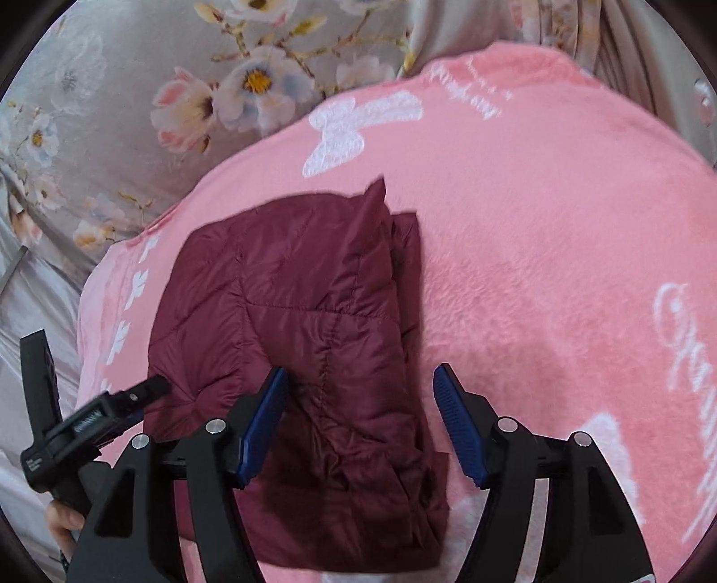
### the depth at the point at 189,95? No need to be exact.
approx. 37 centimetres

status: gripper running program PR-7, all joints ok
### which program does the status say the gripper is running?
the gripper is running program PR-7.

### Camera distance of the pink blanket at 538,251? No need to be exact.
approx. 16 centimetres

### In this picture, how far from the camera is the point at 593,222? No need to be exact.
approx. 15 centimetres

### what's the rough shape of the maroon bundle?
roughly rectangular

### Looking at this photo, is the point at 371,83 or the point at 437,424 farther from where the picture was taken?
the point at 371,83

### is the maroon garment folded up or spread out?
the maroon garment is folded up into a bundle.

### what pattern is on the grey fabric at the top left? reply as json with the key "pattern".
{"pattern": "floral"}

